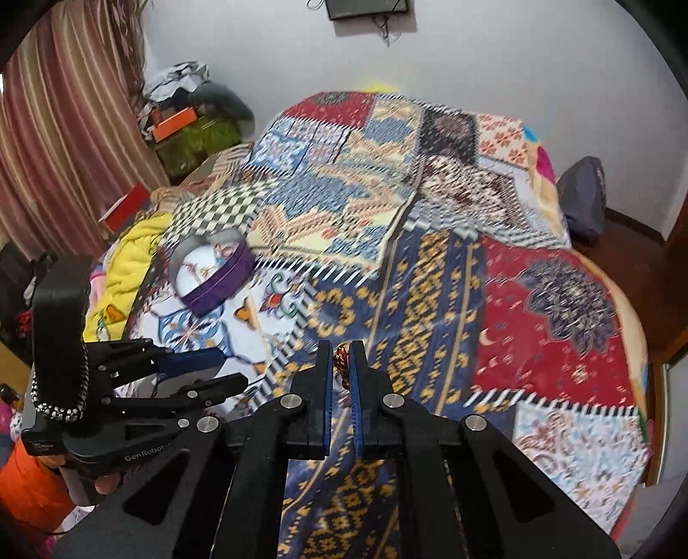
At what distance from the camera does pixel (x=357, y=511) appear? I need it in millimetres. 116 mm or so.
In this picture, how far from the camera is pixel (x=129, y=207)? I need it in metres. That's 0.957 m.
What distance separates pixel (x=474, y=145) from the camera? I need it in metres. The camera is 0.489 m from pixel (x=474, y=145).
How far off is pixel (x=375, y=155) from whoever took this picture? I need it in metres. It's about 0.528 m away.
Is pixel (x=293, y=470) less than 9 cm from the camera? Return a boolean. False
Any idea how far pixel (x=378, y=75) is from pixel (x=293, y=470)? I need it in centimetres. Best guess: 151.9 cm.
